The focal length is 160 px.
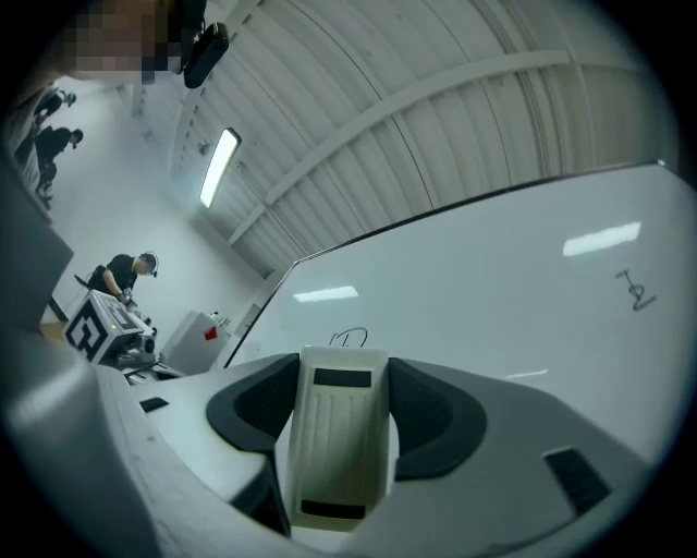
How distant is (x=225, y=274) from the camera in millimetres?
2325

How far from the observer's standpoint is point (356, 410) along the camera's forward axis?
0.07 m

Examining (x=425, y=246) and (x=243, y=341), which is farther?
(x=243, y=341)

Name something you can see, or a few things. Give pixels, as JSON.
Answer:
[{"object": "eraser", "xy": [337, 447]}, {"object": "person", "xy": [129, 274]}]

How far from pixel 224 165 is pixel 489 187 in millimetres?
2384

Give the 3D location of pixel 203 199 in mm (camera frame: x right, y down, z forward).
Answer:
(-1849, -991, 1600)

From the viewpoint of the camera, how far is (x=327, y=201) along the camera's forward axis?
1633 mm

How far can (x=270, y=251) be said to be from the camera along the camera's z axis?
2.55 metres

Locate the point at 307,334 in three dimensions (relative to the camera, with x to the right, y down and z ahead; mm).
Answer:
(-65, 94, 260)

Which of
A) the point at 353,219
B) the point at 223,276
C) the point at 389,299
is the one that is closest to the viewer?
the point at 389,299

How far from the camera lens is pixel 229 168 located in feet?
5.21

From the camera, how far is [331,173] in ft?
4.58

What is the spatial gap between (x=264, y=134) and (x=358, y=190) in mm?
1132

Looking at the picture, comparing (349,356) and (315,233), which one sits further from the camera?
(315,233)

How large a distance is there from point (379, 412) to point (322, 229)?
78.21 inches

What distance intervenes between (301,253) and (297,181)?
3.454ft

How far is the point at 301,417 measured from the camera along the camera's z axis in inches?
2.83

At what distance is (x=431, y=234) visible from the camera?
26.0 cm
